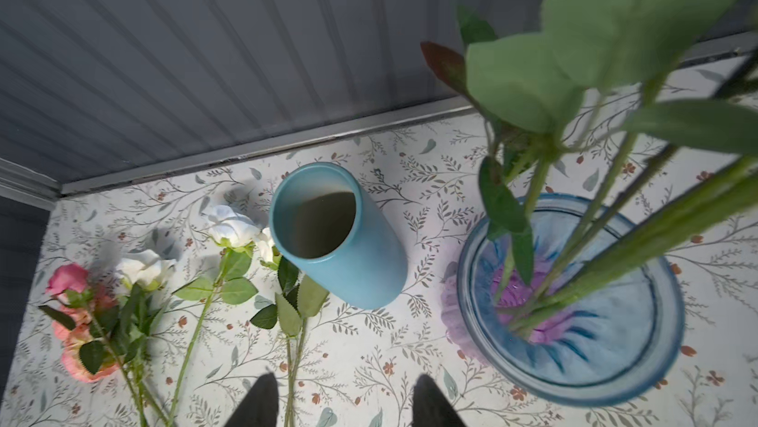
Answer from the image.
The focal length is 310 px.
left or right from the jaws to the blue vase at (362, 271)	right
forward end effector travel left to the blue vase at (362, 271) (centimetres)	14.0
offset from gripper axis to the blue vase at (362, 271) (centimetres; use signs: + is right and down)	1.7, 6.0
